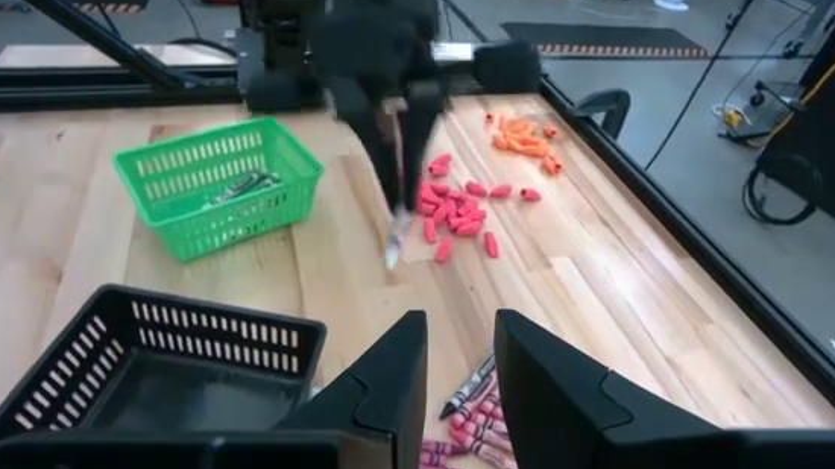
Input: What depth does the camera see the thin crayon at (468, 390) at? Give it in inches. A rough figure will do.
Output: Roughly 14 in from the viewpoint.
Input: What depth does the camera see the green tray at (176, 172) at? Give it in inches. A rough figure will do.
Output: Roughly 18 in from the viewpoint.
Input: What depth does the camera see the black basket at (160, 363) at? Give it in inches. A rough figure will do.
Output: Roughly 14 in from the viewpoint.
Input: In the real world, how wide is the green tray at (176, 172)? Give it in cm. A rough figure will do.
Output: About 16 cm.
